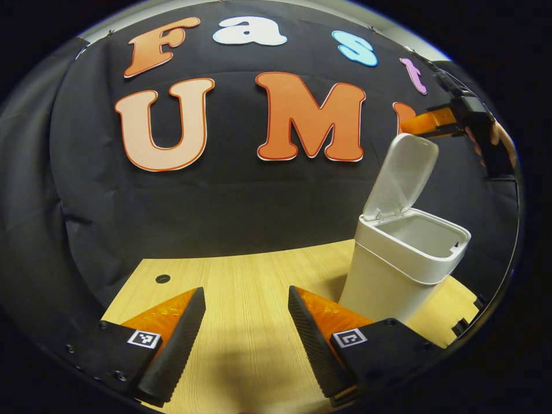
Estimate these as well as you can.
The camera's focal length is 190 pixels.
Estimate how far from the lens the wooden desktop located at (245, 276) is. Tell me briefly.
Answer:
Its depth is about 0.537 m.
Which of these two is further from the camera: the spot at (138, 235), the spot at (248, 333)? Tell me briefly.
Answer:
That's the spot at (138, 235).
Is the spot at (117, 262) more than 0.3 m from where the picture was taken?
Answer:
Yep.
what is distance of the spot at (149, 236) to the camera
Tell me briefly.
Answer:
Close to 0.518 m.
Checking: how far is the spot at (183, 323) from my camera right now? Tell me briefly.
Answer:
0.077 m, roughly.
Find the distance between the spot at (319, 156) and the camera. Tell me briefly.
Answer:
It's about 0.566 m away.
